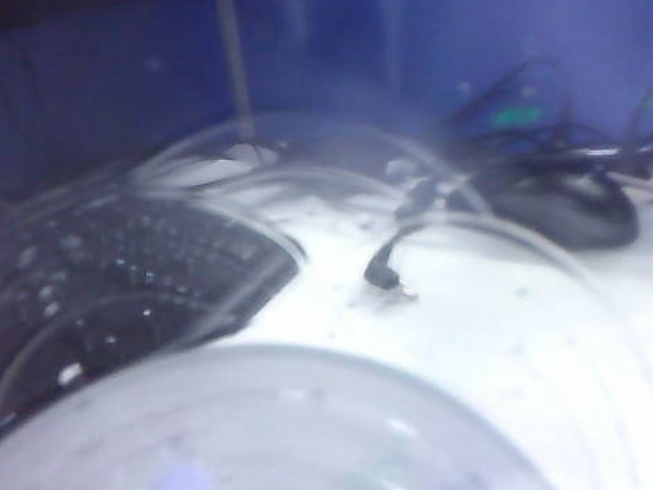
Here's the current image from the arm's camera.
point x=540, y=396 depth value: 9 in
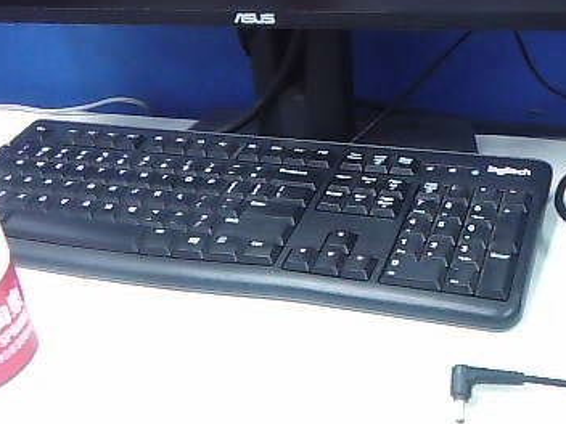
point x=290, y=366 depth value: 16 in
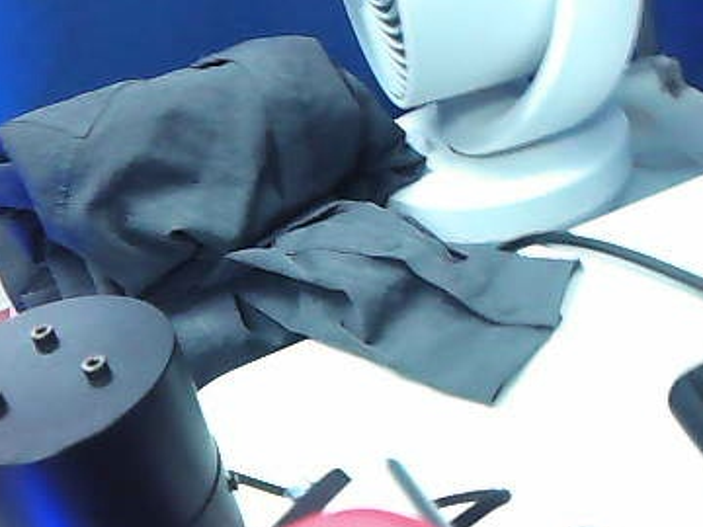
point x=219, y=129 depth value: 20 in
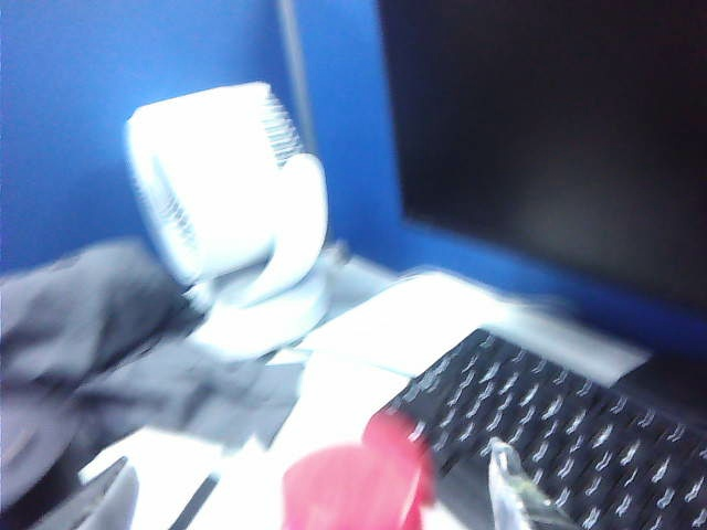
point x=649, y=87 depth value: 10 in
